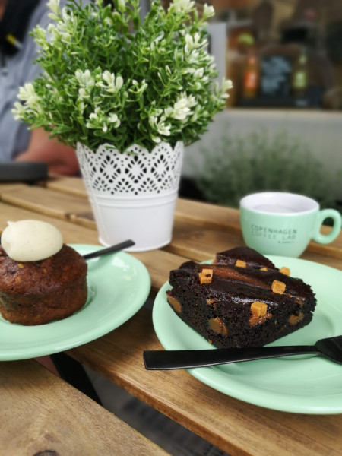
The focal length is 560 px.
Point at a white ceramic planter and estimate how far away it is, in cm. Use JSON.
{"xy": [133, 192], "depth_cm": 62.8}
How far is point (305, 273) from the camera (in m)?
0.559
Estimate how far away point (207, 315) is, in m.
0.476
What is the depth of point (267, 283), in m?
0.502
